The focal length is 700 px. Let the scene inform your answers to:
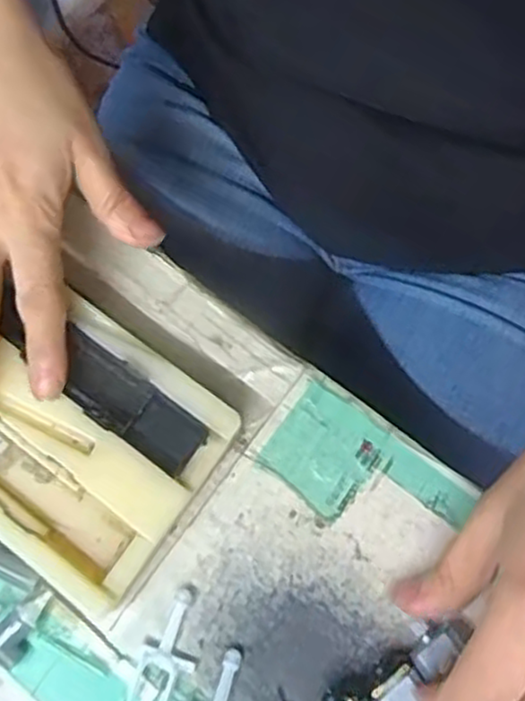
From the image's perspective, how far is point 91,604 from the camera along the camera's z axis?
0.273 metres

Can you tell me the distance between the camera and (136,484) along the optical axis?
0.915 feet

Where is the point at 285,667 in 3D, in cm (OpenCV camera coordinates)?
(0.9, 11.7, 28.6)

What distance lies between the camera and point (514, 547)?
22.8cm

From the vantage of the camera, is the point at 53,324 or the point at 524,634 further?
the point at 53,324

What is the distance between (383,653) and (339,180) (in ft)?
0.681

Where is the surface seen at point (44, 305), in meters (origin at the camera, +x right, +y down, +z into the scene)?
(-0.085, -0.018, 0.276)

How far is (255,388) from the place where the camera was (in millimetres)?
308

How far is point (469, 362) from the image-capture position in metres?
0.354

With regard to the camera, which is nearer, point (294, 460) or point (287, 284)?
point (294, 460)

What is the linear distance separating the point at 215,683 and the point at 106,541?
0.215ft

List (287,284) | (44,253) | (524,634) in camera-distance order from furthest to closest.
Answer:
(287,284), (44,253), (524,634)

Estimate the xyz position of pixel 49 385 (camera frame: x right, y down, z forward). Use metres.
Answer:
(-0.083, 0.013, 0.280)

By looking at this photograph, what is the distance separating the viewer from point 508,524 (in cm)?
23.8

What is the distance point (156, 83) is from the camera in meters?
0.396

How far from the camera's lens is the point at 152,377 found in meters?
0.292

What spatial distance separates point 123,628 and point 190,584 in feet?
0.097

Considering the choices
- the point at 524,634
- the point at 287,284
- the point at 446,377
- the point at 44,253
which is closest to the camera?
the point at 524,634

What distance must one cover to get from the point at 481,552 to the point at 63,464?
0.515 ft

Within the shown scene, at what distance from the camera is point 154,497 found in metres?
0.278

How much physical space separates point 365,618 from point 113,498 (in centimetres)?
10.7

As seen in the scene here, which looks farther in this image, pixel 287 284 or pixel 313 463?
pixel 287 284

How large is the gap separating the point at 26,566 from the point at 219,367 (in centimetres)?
10.6
